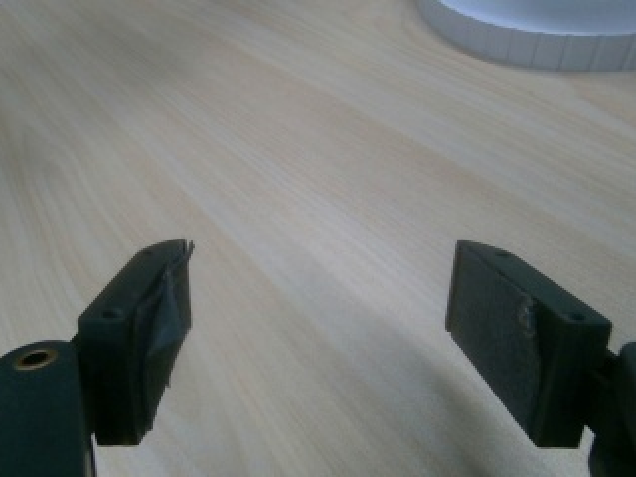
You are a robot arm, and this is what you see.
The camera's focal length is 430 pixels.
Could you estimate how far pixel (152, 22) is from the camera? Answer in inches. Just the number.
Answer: 11.0
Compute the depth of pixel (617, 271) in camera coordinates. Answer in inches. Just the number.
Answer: 5.3
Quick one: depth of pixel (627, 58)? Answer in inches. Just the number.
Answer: 6.7
